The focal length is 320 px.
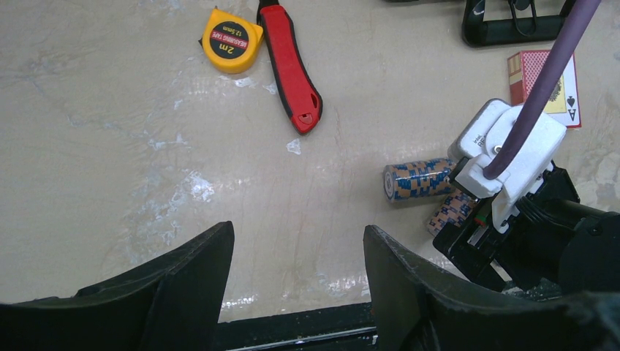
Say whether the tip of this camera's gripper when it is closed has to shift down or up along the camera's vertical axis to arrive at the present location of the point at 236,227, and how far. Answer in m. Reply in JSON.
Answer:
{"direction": "down", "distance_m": 0.030}

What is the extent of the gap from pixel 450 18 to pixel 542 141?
250mm

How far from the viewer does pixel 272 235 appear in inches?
13.49

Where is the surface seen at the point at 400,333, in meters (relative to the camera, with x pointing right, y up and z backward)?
(0.024, -0.044, -0.088)

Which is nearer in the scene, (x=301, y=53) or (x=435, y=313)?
(x=435, y=313)

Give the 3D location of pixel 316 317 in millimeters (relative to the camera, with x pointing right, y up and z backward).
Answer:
(3, -154, -344)

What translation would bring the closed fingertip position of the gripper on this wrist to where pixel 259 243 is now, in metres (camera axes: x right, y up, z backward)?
(-0.052, -0.048, -0.193)

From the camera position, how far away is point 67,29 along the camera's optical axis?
1.088 ft

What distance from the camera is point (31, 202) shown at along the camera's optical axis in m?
0.32

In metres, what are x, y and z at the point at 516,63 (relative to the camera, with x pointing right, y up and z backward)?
(0.230, 0.128, -0.354)

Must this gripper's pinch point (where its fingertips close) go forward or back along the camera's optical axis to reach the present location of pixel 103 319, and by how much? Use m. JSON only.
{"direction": "back", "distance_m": 0.093}

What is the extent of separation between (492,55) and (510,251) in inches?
10.01

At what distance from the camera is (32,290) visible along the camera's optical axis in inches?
12.68

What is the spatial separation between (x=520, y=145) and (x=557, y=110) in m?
0.27

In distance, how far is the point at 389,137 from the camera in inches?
13.97

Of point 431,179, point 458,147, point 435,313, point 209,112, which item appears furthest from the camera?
point 209,112

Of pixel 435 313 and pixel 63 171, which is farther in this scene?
pixel 63 171

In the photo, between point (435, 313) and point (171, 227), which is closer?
point (435, 313)

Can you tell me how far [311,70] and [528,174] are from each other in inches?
9.56

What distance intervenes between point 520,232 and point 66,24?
46.7cm

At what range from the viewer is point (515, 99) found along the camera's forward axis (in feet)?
1.18

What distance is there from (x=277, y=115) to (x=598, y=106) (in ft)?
1.26

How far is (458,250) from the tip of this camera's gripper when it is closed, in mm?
135

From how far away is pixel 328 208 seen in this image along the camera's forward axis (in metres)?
0.35

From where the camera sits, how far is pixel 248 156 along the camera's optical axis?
1.124 ft

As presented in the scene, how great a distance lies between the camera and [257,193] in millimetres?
343

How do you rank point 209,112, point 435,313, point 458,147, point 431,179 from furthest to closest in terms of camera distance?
point 209,112
point 431,179
point 458,147
point 435,313
